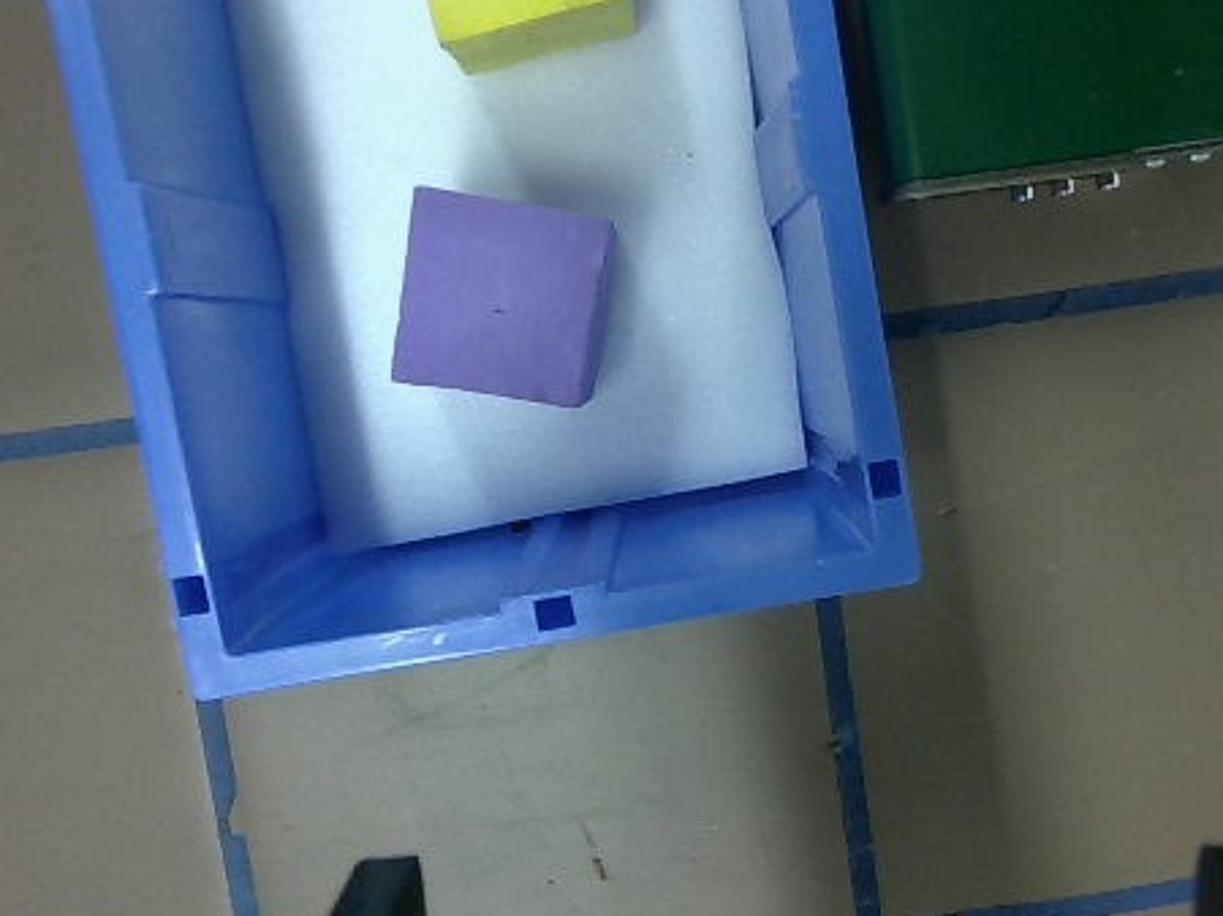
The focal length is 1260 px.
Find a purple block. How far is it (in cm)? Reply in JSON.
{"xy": [506, 278], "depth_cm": 37.5}
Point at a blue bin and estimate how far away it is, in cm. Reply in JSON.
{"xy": [275, 607], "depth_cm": 37.0}
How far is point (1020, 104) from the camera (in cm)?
39.4
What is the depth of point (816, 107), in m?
0.333
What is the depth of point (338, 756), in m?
0.475
